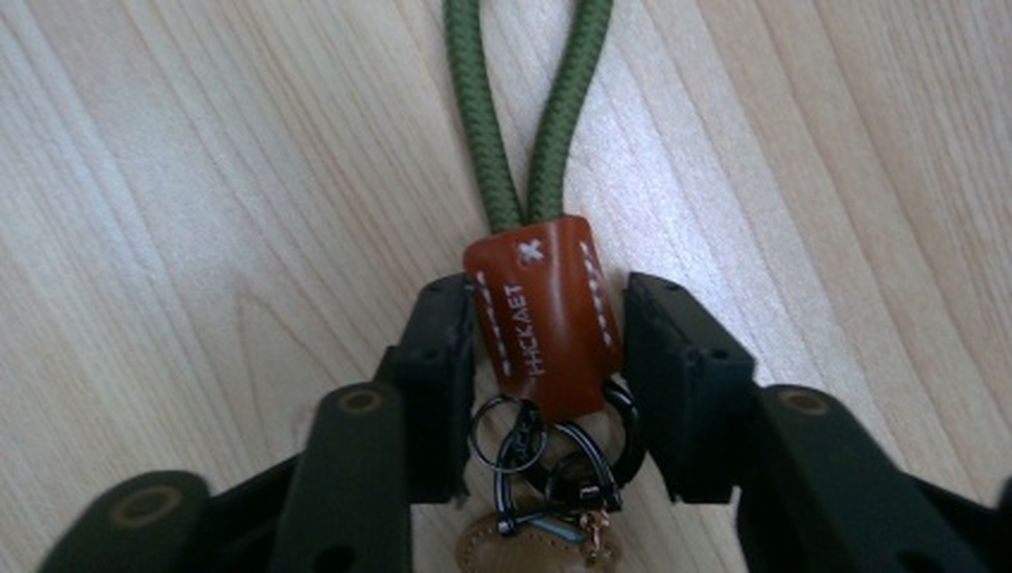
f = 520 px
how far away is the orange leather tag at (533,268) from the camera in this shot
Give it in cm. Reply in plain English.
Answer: From the lens, the orange leather tag at (533,268) is about 8.2 centimetres away.
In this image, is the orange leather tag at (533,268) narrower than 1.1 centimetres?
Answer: No.
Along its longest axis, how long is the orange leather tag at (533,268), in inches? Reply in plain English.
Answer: The estimate for the length of the orange leather tag at (533,268) is 1.3 inches.
